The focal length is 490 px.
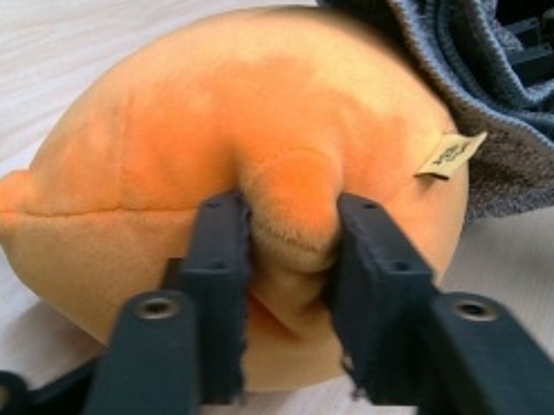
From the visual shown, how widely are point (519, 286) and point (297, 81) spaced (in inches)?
7.39

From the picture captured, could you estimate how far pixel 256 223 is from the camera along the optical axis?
9.3 cm

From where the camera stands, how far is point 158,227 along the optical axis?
0.336 feet

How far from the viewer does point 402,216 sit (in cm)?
11.2

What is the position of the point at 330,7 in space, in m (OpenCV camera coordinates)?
(0.016, -0.060, 0.147)

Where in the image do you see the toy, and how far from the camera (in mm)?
(243, 167), 99 mm

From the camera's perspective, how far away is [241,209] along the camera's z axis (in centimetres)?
9.5

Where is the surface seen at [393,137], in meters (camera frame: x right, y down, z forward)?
(0.025, -0.015, 0.107)

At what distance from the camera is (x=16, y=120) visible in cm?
21.3

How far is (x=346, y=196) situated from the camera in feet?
0.329

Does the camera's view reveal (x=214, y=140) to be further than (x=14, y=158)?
No

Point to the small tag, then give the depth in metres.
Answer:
[451,153], 0.121 metres

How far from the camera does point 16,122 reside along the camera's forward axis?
21.3 centimetres

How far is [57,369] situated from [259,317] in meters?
0.083

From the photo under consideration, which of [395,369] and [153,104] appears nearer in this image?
[395,369]

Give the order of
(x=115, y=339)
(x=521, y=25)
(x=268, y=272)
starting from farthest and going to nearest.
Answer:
(x=521, y=25), (x=268, y=272), (x=115, y=339)

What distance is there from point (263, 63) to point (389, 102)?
29 mm

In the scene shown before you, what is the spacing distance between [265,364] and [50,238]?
5.9 cm

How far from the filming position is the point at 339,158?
0.102 metres
